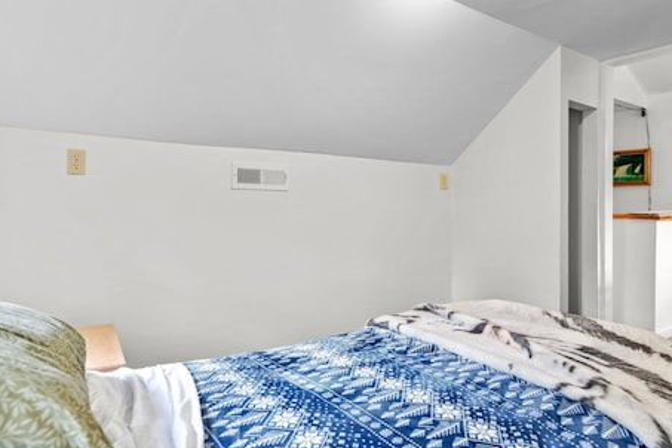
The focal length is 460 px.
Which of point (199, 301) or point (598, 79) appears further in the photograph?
point (598, 79)

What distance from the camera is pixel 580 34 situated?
295 centimetres

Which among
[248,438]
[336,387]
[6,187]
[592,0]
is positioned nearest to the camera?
[248,438]

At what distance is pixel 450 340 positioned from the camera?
1674 millimetres

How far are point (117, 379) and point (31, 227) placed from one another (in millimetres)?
1186

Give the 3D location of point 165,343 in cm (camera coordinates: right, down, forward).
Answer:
(-92, 65, 252)

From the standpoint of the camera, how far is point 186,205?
2.56 metres

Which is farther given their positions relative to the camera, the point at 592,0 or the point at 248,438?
the point at 592,0

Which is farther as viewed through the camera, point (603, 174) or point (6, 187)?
point (603, 174)

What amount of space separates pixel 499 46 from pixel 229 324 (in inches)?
95.9

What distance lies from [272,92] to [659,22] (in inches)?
93.5

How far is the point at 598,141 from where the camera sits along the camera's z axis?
3.46m

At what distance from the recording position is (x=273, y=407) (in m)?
1.21

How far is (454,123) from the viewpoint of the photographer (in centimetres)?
343

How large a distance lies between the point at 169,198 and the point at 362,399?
170 cm

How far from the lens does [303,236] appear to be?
119 inches

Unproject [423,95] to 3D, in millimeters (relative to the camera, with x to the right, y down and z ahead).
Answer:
(591, -868, 3067)

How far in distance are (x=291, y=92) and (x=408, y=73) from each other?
0.78 meters

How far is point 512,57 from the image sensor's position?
10.1ft

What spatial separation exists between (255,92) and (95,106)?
79 cm

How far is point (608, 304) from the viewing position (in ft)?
11.5

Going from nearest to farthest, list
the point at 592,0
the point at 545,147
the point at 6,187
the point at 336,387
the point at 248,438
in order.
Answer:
the point at 248,438
the point at 336,387
the point at 6,187
the point at 592,0
the point at 545,147

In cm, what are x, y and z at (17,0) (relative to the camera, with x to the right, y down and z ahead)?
(-122, -85, 174)
